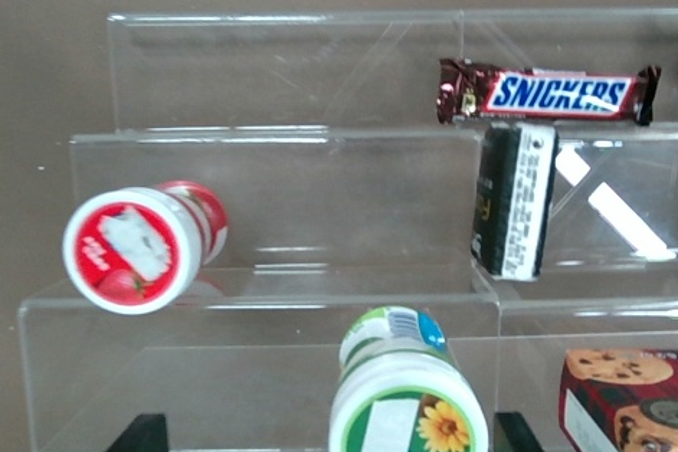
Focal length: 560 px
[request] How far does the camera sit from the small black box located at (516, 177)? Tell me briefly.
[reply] Roughly 26.4 cm from the viewpoint.
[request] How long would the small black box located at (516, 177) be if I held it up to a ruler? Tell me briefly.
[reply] Roughly 7.4 cm.
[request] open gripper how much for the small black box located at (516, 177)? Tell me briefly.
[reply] 3.7 cm or so.
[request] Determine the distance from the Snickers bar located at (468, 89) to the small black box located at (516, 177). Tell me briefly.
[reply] Roughly 11.3 cm.
